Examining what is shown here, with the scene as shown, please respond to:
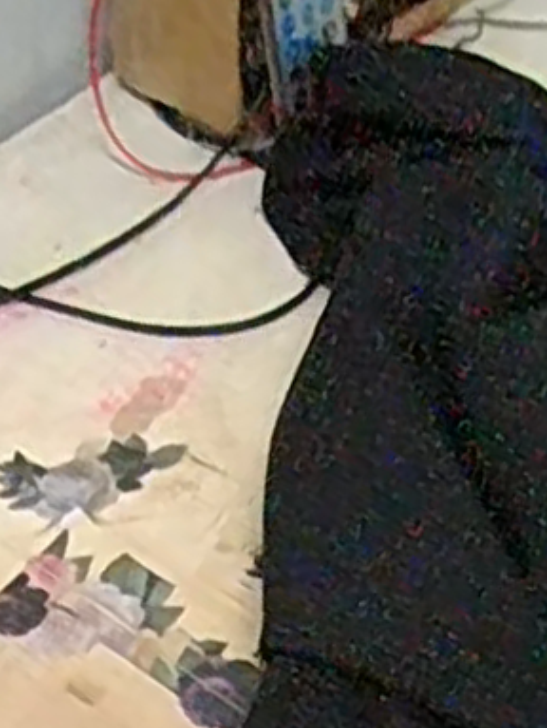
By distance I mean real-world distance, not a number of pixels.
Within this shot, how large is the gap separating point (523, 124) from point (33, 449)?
21.0 centimetres

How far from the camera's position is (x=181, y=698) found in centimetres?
35.9

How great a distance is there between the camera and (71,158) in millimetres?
523

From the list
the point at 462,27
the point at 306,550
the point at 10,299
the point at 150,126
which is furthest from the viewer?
the point at 462,27

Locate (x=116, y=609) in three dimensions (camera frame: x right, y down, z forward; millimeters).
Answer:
(-49, 77, 381)

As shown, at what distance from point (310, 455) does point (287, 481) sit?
0.44 inches

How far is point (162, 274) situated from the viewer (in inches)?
18.85

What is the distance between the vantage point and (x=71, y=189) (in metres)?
0.51

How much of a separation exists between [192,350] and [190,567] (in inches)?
3.66

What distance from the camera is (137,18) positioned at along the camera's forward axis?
0.52 m

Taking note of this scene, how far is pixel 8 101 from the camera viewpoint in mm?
533

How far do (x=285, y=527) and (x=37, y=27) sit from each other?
266 mm

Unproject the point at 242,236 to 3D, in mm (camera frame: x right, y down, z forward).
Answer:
(-12, -48, 487)

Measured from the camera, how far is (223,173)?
509 millimetres

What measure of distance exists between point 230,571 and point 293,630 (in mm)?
54

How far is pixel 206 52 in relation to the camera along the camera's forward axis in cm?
49.9

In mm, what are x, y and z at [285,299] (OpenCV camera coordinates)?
(5, -23, 466)

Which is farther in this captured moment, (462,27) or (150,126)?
(462,27)

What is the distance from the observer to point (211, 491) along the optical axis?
1.349ft

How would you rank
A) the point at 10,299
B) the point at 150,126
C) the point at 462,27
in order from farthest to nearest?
the point at 462,27 > the point at 150,126 > the point at 10,299

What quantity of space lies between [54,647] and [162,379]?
0.366 feet

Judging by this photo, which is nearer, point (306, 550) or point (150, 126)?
point (306, 550)

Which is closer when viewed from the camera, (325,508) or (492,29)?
(325,508)
